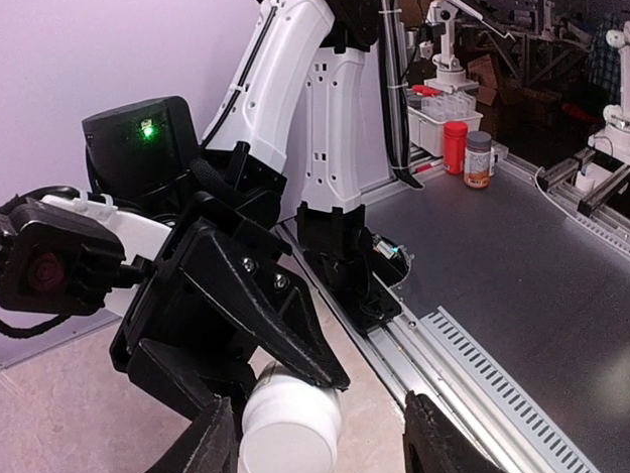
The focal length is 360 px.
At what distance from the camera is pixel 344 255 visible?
17.67 inches

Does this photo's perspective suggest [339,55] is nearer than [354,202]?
Yes

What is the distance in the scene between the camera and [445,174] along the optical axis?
2.414 ft

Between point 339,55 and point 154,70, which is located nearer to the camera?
point 339,55

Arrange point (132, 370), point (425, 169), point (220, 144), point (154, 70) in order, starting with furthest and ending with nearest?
point (425, 169)
point (154, 70)
point (220, 144)
point (132, 370)

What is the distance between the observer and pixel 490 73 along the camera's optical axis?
265.6 centimetres

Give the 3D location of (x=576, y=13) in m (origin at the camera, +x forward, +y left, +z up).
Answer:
(2.113, -2.317, 1.977)

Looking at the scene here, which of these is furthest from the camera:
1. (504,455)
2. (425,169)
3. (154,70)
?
(425,169)

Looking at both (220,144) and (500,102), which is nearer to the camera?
(220,144)

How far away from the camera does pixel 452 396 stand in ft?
1.189

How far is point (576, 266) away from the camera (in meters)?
0.466

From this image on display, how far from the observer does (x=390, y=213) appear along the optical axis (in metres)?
0.661

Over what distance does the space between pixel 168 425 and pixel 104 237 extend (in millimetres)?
384

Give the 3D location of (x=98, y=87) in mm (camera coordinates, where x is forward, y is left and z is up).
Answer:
(431, 323, 222)

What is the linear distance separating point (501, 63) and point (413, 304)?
3647mm

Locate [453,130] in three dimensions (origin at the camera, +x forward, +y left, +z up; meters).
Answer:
(0.680, -0.286, 0.219)

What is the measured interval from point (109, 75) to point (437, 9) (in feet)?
2.236

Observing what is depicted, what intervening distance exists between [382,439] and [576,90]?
2815mm

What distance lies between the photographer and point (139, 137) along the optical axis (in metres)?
0.188

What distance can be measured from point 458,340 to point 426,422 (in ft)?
1.280

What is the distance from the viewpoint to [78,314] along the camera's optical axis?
0.114 metres

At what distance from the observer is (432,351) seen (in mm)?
417

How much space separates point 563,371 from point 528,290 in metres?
0.141
